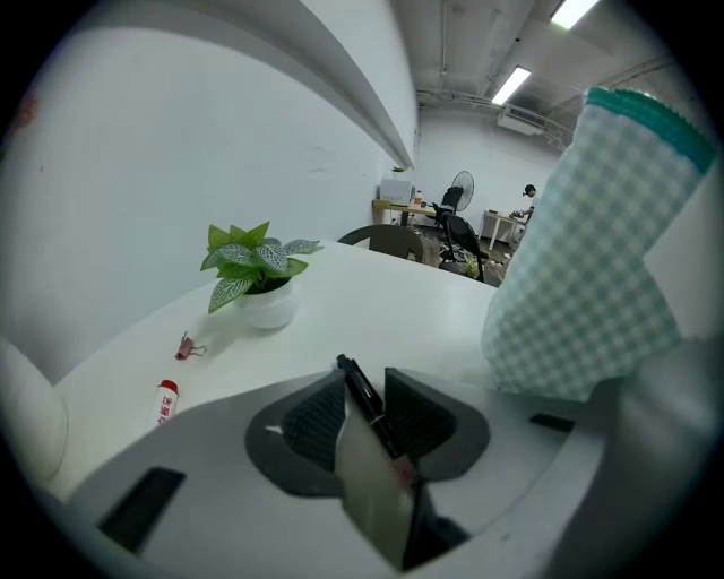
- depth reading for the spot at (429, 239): 342.3 centimeters
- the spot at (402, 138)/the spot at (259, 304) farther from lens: the spot at (402, 138)
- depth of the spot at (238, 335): 13.5 centimeters
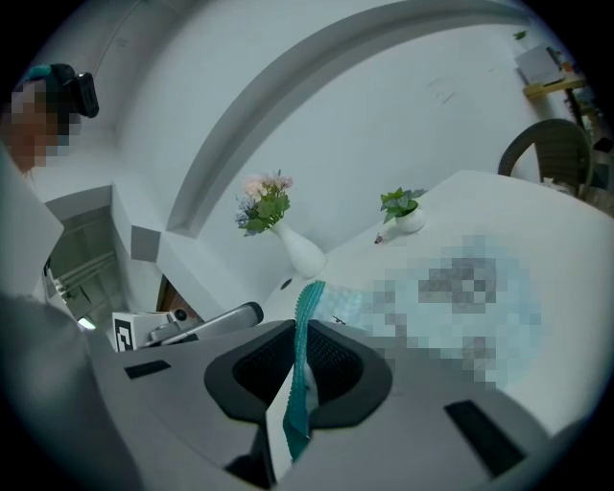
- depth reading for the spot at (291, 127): 52.7 centimeters
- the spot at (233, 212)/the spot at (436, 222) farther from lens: the spot at (233, 212)
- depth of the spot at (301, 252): 42.9 centimeters
